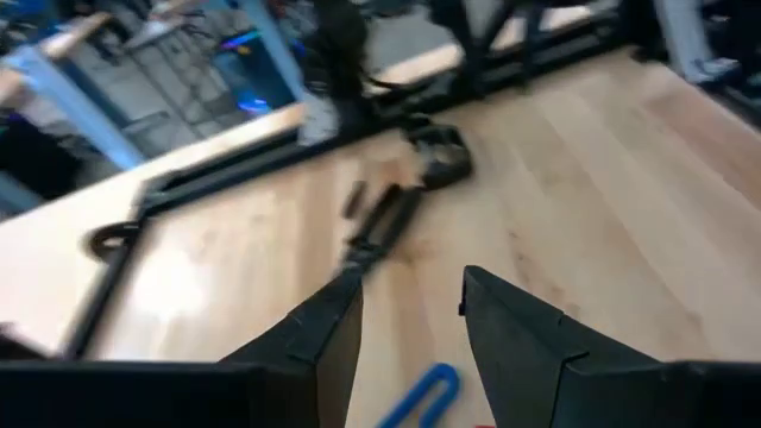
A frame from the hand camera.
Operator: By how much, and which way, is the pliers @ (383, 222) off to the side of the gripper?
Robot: Left by 1.1 centimeters.
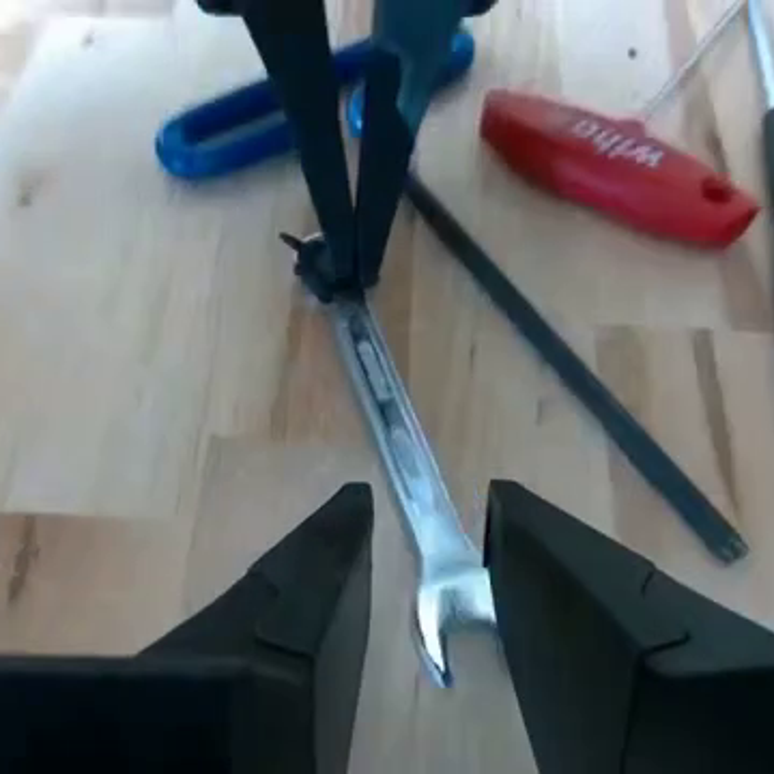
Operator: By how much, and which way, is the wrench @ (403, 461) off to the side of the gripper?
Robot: Left by 0.4 centimeters.
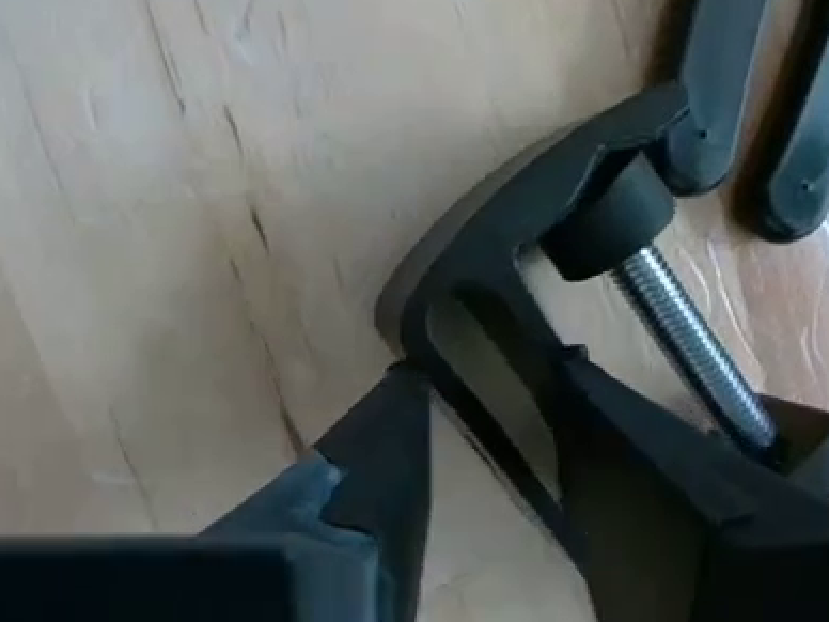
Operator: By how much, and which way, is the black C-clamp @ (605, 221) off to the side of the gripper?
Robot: Right by 1.5 centimeters.
